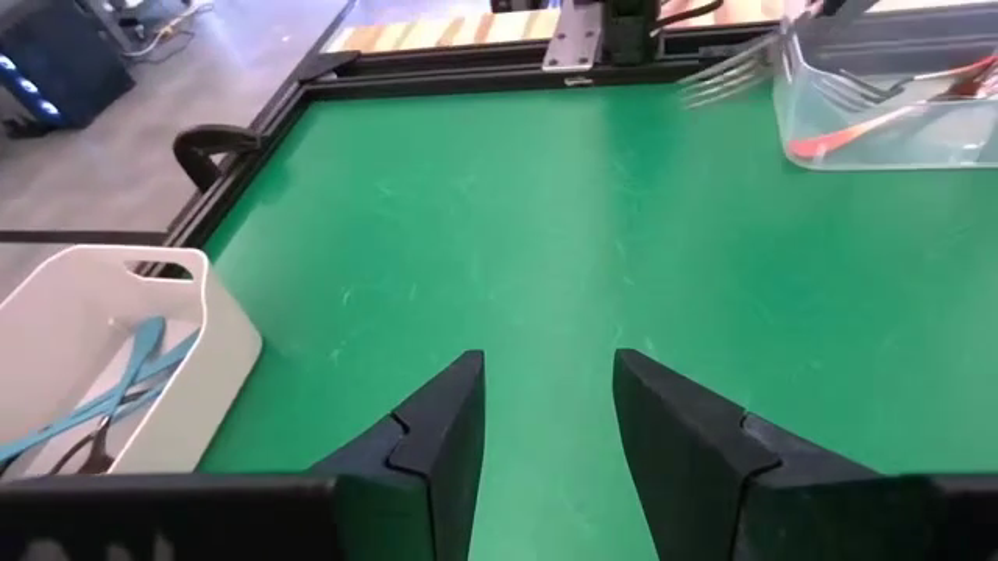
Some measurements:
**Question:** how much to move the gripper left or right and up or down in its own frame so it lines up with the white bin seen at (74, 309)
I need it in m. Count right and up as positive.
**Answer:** (-0.318, -0.082)

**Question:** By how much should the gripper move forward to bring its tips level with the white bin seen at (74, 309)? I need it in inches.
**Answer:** 9.1

